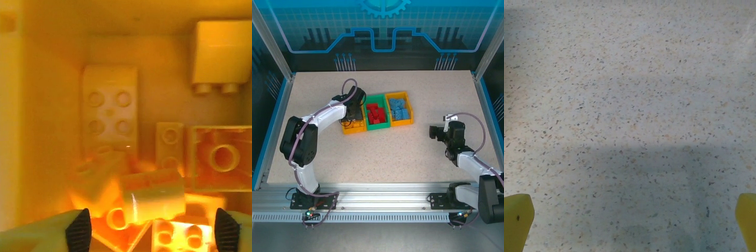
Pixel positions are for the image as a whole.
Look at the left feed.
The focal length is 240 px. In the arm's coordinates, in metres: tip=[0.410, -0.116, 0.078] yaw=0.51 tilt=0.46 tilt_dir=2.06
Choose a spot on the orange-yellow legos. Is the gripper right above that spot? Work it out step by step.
Orange-yellow legos: at (111, 105)
Going straight down, the gripper lands at: (153, 207)
Gap right in the picture ~ -0.024 m
Gap up in the picture ~ 0.051 m
Picture right, in the arm's axes = (cos(yaw), sin(yaw)) = (cos(0.51), sin(0.51)) = (0.873, 0.488)
Picture up, in the arm's axes = (-sin(yaw), cos(yaw)) = (-0.488, 0.873)
Move = gap right * picture right + gap up * picture up = -0.024 * (0.873, 0.488) + 0.051 * (-0.488, 0.873) = (-0.046, 0.033) m
Target = tip + move = (0.410, -0.116) + (-0.046, 0.033) = (0.364, -0.083) m
Distance to move = sqrt((-0.046)**2 + 0.033**2) = 0.057 m
Lined up (within 0.02 m)? 0.057 >= 0.02, so no
